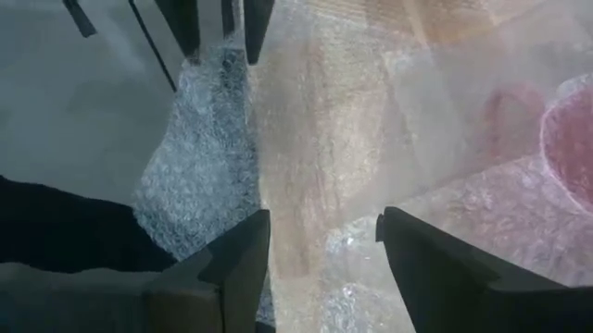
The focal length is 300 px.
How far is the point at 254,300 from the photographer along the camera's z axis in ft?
0.268

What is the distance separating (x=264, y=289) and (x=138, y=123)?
3.178ft

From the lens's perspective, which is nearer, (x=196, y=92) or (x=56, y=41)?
(x=196, y=92)

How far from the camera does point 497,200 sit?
0.244m

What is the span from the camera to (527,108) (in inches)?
10.97

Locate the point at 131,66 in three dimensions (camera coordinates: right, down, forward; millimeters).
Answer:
(-607, -372, 1088)

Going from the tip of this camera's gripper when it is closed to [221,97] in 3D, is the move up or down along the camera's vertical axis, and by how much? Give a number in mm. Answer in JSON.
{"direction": "up", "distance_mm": 83}

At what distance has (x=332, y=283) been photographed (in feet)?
0.722

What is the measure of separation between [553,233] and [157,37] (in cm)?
128.0

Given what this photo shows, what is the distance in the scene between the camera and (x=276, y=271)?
22.3 cm

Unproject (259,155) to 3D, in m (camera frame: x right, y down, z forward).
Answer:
(-0.032, -0.010, 0.261)

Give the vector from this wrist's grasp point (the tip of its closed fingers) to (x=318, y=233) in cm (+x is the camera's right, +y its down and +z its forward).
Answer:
(0.6, 3.3, 12.6)

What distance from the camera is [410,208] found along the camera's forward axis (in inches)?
9.54

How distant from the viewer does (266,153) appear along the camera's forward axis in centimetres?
26.2

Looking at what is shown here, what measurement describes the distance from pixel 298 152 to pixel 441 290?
7.88 inches

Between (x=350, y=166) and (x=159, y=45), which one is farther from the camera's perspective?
(x=159, y=45)

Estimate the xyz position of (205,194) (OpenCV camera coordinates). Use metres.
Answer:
(-0.074, 0.022, 0.243)

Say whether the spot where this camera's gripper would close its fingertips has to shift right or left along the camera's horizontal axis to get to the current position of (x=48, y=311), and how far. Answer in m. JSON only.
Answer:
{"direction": "left", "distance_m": 0.039}

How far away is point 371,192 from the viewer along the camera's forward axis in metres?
0.248

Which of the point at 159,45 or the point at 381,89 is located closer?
the point at 381,89

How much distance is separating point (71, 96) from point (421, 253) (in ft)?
4.264

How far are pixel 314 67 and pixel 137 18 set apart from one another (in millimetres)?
1194

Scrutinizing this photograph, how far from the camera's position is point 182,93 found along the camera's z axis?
0.890ft

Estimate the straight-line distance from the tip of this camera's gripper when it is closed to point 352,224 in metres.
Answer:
0.135

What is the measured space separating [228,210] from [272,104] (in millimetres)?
109
